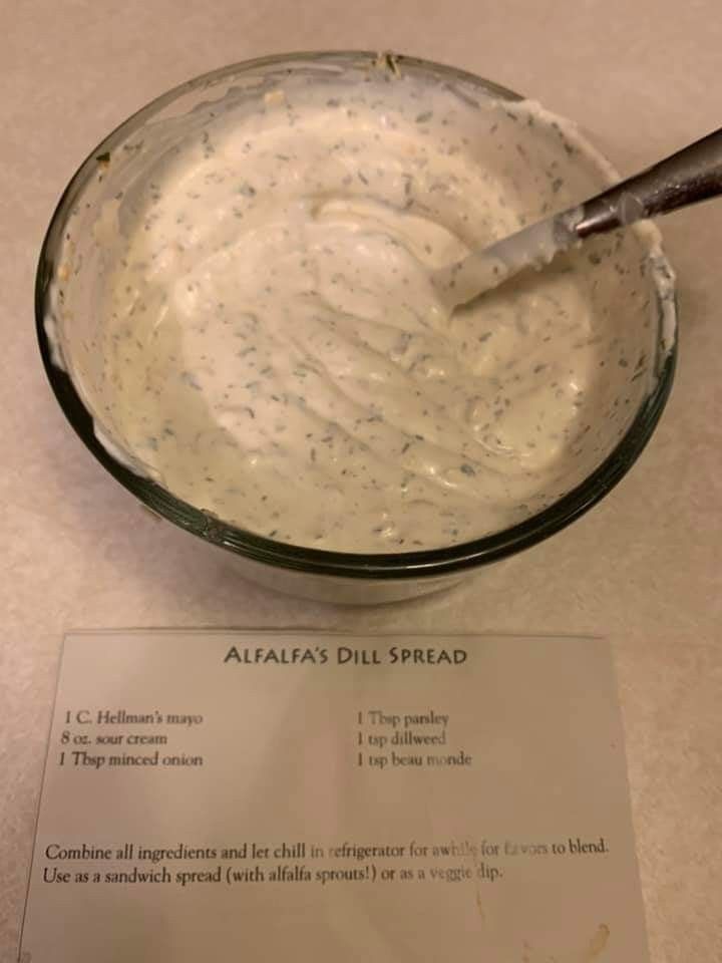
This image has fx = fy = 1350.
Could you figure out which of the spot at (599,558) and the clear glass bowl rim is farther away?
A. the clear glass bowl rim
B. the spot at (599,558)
B
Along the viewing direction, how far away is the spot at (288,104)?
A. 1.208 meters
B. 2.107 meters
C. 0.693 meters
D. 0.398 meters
D
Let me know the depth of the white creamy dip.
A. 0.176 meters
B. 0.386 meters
B
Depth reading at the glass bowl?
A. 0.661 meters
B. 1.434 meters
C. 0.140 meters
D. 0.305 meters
D
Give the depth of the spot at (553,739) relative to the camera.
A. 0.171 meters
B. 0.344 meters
B
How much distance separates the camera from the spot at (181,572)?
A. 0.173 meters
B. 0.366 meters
B
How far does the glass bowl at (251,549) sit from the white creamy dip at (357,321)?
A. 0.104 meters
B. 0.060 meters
A
